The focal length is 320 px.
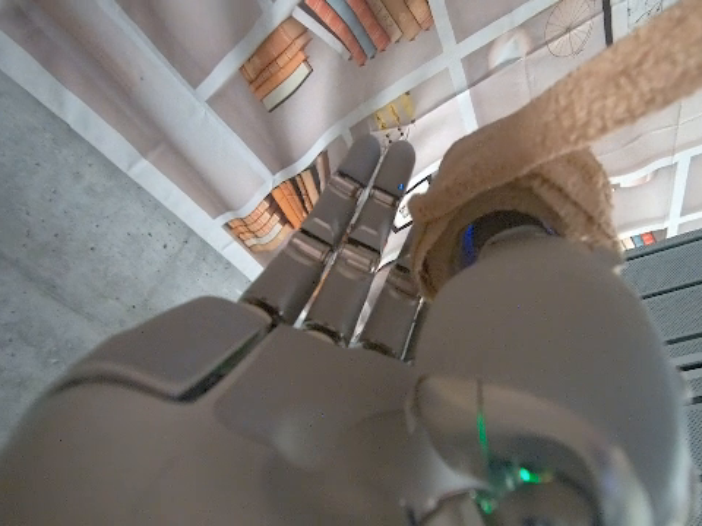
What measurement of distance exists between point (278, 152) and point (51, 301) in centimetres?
38.3

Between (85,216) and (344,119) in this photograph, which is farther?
(85,216)

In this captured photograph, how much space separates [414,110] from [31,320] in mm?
598

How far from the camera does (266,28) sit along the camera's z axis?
17.54 inches

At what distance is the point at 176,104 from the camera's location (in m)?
0.529

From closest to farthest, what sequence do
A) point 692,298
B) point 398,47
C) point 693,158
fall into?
point 398,47
point 693,158
point 692,298

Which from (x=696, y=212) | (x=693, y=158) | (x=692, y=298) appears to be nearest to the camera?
(x=693, y=158)

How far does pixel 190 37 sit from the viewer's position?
47.3 cm

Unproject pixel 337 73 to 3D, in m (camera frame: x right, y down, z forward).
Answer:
(-0.016, -0.250, 0.483)

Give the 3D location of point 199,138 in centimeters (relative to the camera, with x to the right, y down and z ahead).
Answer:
(-23.1, -18.1, 56.1)

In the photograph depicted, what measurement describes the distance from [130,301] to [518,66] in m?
0.721

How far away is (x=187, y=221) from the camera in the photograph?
68.2 centimetres

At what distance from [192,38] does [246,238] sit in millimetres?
322

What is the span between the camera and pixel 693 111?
1.430 ft

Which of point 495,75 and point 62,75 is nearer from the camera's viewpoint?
point 495,75

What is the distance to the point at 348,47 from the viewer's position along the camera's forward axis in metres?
0.460

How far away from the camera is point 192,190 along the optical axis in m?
0.636

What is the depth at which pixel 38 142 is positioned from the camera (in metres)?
0.589

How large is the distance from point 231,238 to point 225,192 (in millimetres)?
114

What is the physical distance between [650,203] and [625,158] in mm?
130

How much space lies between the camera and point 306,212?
25.30 inches

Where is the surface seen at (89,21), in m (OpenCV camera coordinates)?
(-0.318, -0.277, 0.471)

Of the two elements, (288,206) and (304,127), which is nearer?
(304,127)
